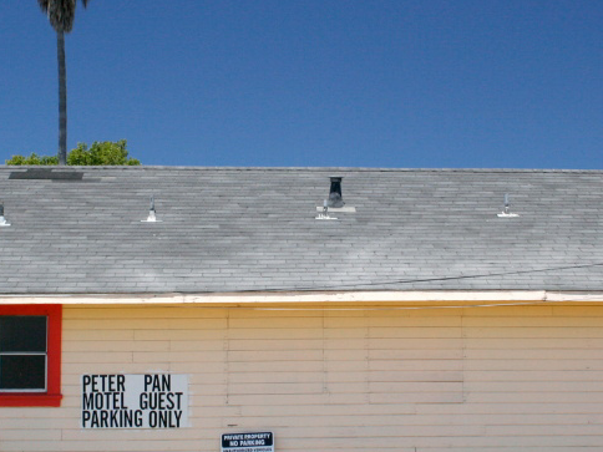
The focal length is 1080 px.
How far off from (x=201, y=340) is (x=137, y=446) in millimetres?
1503

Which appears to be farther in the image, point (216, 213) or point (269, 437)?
point (216, 213)

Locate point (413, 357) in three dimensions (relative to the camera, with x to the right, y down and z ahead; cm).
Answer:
(141, 167, 1354)

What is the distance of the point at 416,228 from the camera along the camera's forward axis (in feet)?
50.2

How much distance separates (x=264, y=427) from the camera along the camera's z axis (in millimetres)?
13301

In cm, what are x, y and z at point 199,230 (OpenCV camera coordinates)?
(-142, 7, 1510)

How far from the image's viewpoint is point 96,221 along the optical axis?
50.7ft

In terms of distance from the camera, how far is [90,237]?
14.8m

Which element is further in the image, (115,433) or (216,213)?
(216,213)

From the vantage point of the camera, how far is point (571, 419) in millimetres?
13452

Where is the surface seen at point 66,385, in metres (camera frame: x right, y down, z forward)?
(-2.89, 1.97, 13.31)

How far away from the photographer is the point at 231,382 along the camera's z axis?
43.9ft

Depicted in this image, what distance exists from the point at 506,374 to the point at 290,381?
8.95 feet

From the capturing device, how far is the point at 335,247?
14475 millimetres

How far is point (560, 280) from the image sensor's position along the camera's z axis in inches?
532

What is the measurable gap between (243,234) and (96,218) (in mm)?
2232

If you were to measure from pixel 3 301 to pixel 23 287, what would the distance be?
12.0 inches

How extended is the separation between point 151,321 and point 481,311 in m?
4.17

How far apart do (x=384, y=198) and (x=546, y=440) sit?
472cm

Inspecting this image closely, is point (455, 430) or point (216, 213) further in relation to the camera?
point (216, 213)

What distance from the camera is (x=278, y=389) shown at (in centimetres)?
1339
